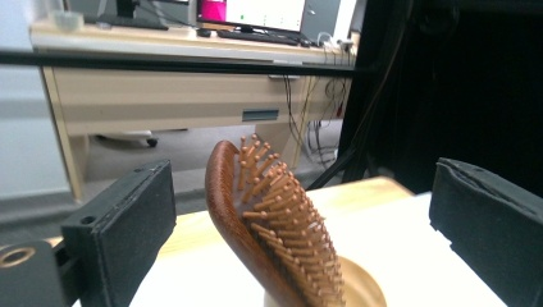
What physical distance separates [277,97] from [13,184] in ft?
4.055

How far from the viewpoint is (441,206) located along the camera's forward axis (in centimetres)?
8.8

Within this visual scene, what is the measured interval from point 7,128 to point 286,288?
1.347 m

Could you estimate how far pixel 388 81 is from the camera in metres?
1.292

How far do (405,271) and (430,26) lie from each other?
1.238 m

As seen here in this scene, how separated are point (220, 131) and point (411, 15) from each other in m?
1.473

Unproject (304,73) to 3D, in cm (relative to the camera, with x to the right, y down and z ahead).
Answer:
(13.1, -33.0, 114.6)

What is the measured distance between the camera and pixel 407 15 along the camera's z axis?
1169mm

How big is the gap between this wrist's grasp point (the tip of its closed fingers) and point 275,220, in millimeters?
32

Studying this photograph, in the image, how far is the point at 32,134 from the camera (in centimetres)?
107.4

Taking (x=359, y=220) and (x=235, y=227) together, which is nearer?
(x=235, y=227)

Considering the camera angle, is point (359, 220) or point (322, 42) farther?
point (322, 42)

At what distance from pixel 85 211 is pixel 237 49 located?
1.303 meters

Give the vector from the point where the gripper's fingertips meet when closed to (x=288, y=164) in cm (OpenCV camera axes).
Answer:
(9.7, 6.3, 169.3)

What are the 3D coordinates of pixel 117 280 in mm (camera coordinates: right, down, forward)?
(-35, 29, 62)

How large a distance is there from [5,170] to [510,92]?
6.508ft

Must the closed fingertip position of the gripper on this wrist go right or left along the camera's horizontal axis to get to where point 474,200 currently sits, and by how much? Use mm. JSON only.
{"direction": "right", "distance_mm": 46}

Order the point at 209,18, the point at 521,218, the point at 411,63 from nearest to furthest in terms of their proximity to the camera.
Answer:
1. the point at 521,218
2. the point at 411,63
3. the point at 209,18

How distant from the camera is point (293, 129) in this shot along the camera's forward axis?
5.487ft

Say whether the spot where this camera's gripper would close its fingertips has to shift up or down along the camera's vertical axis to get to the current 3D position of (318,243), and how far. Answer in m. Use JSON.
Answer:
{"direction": "down", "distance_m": 0.042}

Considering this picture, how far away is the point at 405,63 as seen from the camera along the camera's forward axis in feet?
4.224

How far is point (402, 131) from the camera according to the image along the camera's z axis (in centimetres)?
143.7

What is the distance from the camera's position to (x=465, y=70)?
118.1 centimetres

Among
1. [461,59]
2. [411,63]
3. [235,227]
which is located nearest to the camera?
[235,227]

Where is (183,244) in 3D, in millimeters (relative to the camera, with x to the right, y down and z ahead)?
(-118, 122, 368)

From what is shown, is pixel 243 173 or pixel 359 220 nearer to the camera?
pixel 243 173

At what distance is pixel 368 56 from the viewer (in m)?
1.282
